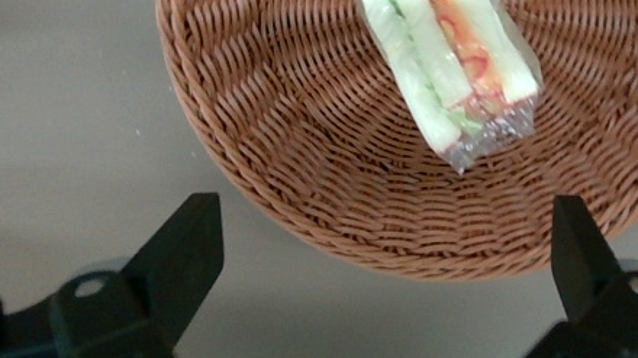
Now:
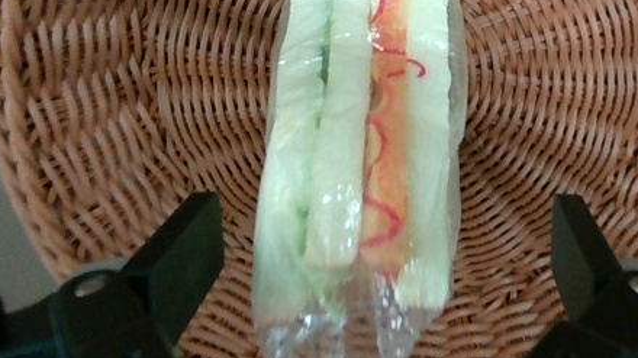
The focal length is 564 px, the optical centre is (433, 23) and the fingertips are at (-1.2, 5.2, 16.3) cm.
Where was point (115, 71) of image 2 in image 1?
[275, 107]
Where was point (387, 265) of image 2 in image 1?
[492, 85]
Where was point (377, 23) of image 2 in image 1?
out of view
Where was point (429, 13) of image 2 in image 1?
out of view
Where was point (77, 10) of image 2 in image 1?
[233, 78]
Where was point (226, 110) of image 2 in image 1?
[357, 93]
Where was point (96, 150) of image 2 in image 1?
[294, 161]
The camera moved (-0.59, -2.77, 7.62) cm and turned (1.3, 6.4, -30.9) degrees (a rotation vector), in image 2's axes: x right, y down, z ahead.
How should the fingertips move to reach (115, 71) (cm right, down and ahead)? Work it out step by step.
Match in image 1: (275, 107)
Lens distortion: small
Corrected for the turn = (275, 107) rotated by (-1.3, -6.4, 30.9) degrees = (182, 9)
Parallax in x = 182 − 115 = 67 px
Pixels from centre = 182 − 433 = -251 px
Depth = (focal length × move right − pixels from centre × move ahead) / parallax = (564 × (-0.59) − (-251) × 7.62) / 67 = (-332.76 − (-1912.62)) / 67 = 1579.86 / 67 = 23.6 cm
Right of the camera = (x − centre x) × depth / focal length = (115 − 433) × 23.6 / 564 = -13.3 cm
Down from the camera = (y − centre y) × depth / focal length = (71 − 23) × 23.6 / 564 = 2.0 cm
Offset = (right, down, depth) − fingertips = (-13.3, 2.0, 23.6) − (-1.2, 5.2, 16.3) = (-12.1, -3.2, 7.3) cm
If I closed now, would that point be between the fingertips? no
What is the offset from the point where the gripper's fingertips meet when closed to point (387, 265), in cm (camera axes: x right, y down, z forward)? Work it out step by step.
Match in image 1: (492, 85)
Lens distortion: small
Corrected for the turn = (492, 85) rotated by (-1.3, -6.4, 30.9) degrees = (388, 102)
Parallax in y = 102 − 265 = -163 px
Pixels from centre = 102 − 23 = 79 px
Depth = (focal length × move down − pixels from centre × move ahead) / parallax = (564 × (-2.77) − 79 × 7.62) / (-163) = (-1562.28 − 601.98) / (-163) = -2164.26 / (-163) = 13.3 cm
Right of the camera = (x − centre x) × depth / focal length = (387 − 433) × 13.3 / 564 = -1.1 cm
Down from the camera = (y − centre y) × depth / focal length = (265 − 23) × 13.3 / 564 = 5.7 cm
Offset = (right, down, depth) − fingertips = (-1.1, 5.7, 13.3) − (-1.2, 5.2, 16.3) = (0.1, 0.5, -3.0) cm
If I closed now, would that point be between the fingertips? maybe
